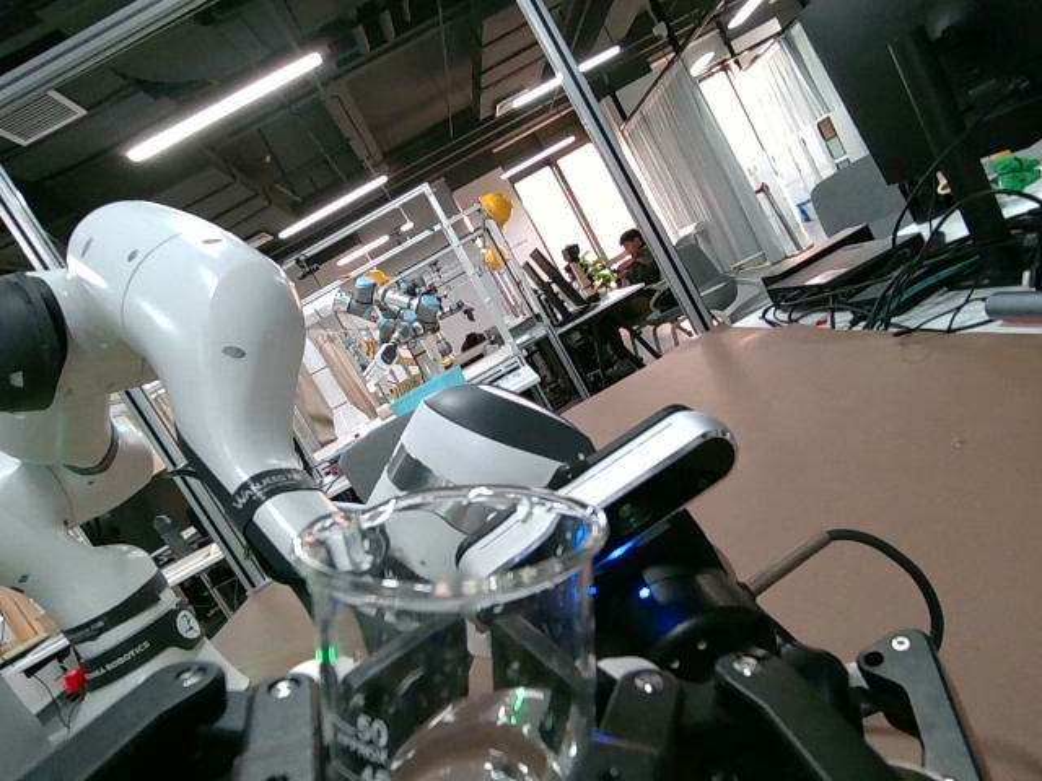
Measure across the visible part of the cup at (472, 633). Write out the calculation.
Real size ≈ 4.6 cm
Endpoints: (318, 633), (593, 633)
Size in pixels = 593 − 318 = 275 px
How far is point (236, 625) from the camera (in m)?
1.165
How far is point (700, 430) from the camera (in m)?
0.218
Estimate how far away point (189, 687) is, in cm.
9.7
